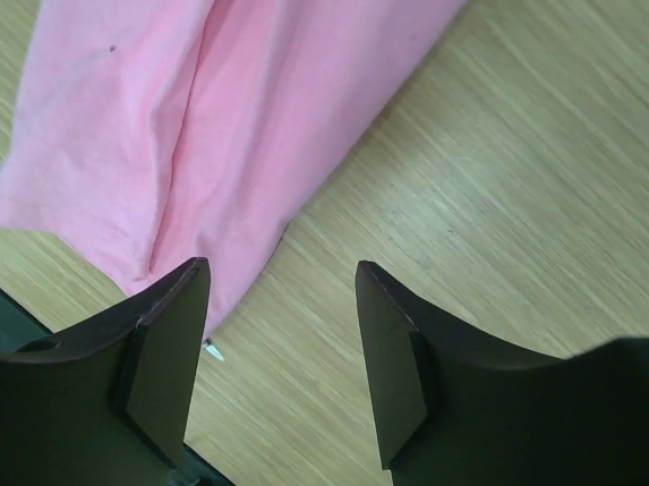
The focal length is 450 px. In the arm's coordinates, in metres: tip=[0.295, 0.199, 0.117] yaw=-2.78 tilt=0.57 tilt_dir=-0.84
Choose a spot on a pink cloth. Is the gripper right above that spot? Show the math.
Pink cloth: pixel (204, 77)
Going straight down, the gripper lands at: (326, 182)
Error right in the picture ≈ -0.069 m
Error up in the picture ≈ 0.055 m
Picture right, in the arm's axes = (cos(yaw), sin(yaw)) = (cos(-2.78), sin(-2.78)) = (-0.935, -0.354)
Picture up, in the arm's axes = (-sin(yaw), cos(yaw)) = (0.354, -0.935)
Move = error right × picture right + error up × picture up = -0.069 × (-0.935, -0.354) + 0.055 × (0.354, -0.935) = (0.084, -0.027) m
Target = tip + move = (0.295, 0.199) + (0.084, -0.027) = (0.379, 0.172) m
Length of the move = √(0.084² + (-0.027)²) = 0.088 m
Lined up (within 0.02 m)? 0.088 ≥ 0.02, so no
